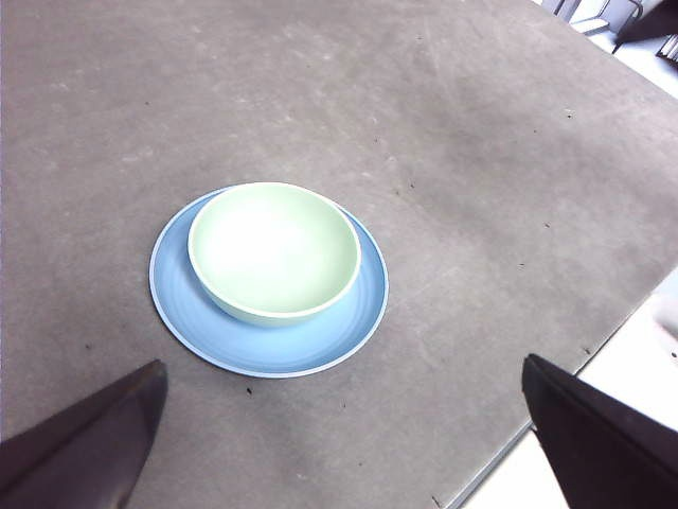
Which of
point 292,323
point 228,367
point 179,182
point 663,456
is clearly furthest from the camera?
point 179,182

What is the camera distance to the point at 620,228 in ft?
1.933

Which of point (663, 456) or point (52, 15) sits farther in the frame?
point (52, 15)

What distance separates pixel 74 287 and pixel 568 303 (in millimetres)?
459

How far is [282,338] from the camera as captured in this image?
1.308ft

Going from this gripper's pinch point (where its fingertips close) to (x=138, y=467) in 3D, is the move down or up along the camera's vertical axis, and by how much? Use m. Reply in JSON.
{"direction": "down", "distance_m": 0.018}

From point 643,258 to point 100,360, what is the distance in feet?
1.881

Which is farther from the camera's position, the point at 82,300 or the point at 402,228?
the point at 402,228

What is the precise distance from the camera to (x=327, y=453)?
1.161ft

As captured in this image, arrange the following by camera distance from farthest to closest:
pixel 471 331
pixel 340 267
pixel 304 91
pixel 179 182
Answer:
pixel 304 91, pixel 179 182, pixel 471 331, pixel 340 267

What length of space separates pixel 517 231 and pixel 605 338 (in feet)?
0.466

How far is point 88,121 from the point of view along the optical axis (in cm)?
50.3

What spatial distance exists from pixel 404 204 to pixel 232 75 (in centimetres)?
27.7

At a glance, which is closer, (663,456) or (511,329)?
(663,456)

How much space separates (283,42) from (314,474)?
56.7 cm

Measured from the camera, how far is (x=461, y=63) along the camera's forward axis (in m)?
0.753

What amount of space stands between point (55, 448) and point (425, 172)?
1.728ft

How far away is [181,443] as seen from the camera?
33.6 centimetres

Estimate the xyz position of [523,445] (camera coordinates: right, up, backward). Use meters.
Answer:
(0.143, -0.155, -0.393)

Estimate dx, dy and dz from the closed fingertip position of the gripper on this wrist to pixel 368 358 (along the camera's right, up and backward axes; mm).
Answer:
(17, -59, -286)

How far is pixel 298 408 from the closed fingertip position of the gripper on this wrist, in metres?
0.265

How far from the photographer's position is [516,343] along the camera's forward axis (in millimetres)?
451

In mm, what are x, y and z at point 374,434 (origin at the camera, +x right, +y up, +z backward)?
(21, -138, -370)

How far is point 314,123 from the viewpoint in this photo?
0.583 m

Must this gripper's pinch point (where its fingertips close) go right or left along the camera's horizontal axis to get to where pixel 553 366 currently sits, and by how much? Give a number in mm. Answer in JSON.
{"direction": "right", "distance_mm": 47}

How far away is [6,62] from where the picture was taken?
53.0 centimetres

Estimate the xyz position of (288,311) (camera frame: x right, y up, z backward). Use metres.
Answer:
(-0.049, -0.048, -0.407)
